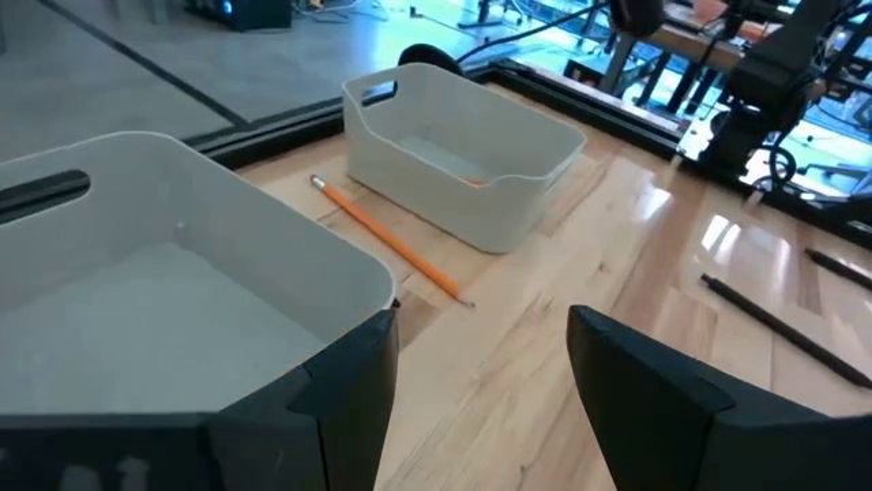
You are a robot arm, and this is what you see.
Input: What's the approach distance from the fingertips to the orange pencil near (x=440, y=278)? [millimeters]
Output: 206
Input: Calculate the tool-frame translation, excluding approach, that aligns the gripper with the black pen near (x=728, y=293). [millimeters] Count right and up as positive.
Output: 247, -116
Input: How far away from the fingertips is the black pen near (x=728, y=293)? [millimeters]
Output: 378
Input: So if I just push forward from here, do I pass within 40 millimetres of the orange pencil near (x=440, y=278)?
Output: No.
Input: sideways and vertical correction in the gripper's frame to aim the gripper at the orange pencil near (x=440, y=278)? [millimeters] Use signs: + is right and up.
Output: -11, -77
